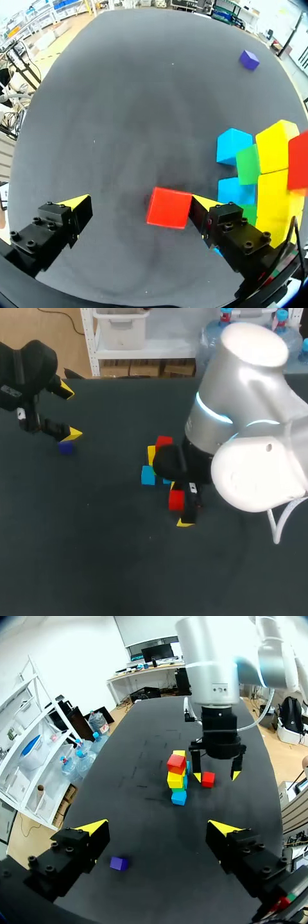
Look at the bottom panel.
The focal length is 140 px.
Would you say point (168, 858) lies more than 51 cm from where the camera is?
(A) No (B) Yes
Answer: A
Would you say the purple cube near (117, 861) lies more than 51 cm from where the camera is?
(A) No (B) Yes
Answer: A
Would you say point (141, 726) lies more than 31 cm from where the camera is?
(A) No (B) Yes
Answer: B
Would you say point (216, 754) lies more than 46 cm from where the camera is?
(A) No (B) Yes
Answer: A
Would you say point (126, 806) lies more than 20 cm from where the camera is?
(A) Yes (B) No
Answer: A
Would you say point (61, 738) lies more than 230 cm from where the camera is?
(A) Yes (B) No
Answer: B
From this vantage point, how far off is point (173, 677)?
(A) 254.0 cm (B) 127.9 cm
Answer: A
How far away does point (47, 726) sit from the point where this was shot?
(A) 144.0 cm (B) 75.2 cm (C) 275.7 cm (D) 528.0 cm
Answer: A
